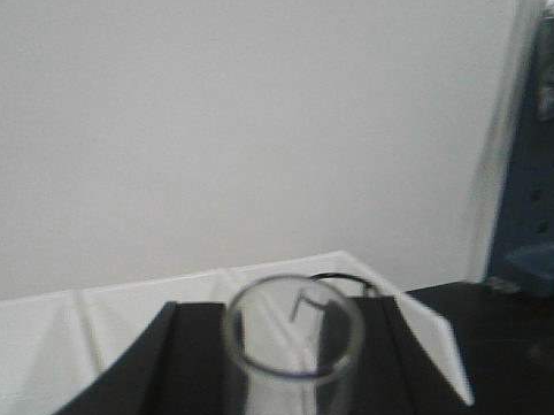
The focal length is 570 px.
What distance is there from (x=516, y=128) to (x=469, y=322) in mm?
291

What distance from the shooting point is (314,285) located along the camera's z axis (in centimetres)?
10.4

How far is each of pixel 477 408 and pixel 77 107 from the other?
521 millimetres

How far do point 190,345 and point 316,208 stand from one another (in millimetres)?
643

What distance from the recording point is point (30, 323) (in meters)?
0.546

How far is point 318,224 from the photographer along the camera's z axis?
749mm

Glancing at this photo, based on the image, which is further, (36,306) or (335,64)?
(335,64)

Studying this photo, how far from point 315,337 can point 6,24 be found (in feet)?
1.727

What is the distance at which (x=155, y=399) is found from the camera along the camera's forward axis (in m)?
0.085

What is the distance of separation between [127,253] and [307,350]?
57.1cm

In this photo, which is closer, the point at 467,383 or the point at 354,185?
the point at 467,383

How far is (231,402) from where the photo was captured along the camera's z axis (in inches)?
3.36

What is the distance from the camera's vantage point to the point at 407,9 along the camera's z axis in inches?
27.59

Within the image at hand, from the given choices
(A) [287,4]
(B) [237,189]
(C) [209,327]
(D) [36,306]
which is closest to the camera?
(C) [209,327]

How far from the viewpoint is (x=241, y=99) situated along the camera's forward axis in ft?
2.109

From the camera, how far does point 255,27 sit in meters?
0.622

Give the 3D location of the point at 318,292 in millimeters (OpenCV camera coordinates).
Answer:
(7, 15, 102)

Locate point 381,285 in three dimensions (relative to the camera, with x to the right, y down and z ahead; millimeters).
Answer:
(113, 85, 616)

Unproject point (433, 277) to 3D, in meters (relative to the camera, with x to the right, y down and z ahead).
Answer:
(0.243, 0.109, 0.880)

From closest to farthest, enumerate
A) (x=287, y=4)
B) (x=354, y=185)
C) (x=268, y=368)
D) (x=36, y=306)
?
(x=268, y=368) → (x=36, y=306) → (x=287, y=4) → (x=354, y=185)

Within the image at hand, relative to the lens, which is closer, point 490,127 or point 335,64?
point 335,64

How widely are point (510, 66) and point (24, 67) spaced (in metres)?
0.633

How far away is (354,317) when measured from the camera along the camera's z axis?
0.318ft
